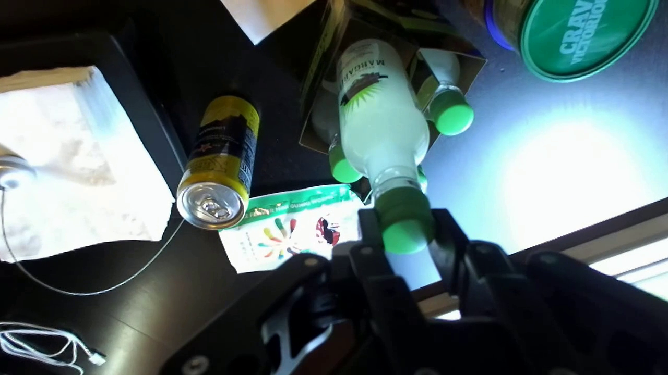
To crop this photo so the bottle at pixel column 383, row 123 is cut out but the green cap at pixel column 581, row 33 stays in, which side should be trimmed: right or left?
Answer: Left
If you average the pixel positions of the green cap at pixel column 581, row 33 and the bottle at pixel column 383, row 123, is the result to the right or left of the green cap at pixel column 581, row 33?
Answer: Left
